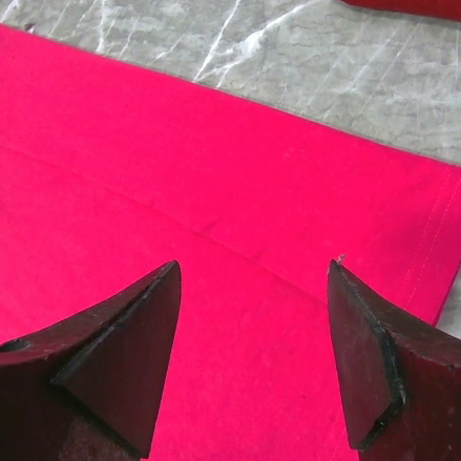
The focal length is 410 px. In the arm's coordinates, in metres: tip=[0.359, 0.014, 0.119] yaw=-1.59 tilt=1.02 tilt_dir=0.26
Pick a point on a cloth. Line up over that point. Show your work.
Cloth: at (80, 170)
Spot straight below the gripper: (332, 266)
Error right in the picture ≈ -0.206 m
Error up in the picture ≈ 0.074 m
Picture right, in the arm's axes = (cos(yaw), sin(yaw)) = (cos(-1.59), sin(-1.59)) = (-0.019, -1.000)
Picture up, in the arm's axes = (-sin(yaw), cos(yaw)) = (1.000, -0.019)
Move = error right × picture right + error up × picture up = -0.206 × (-0.019, -1.000) + 0.074 × (1.000, -0.019) = (0.078, 0.205) m
New position = tip + move = (0.359, 0.014) + (0.078, 0.205) = (0.437, 0.219) m
Length of the move = √(0.078² + 0.205²) = 0.219 m
Lined up before moving (within 0.02 m)? 0.219 ≥ 0.02, so no
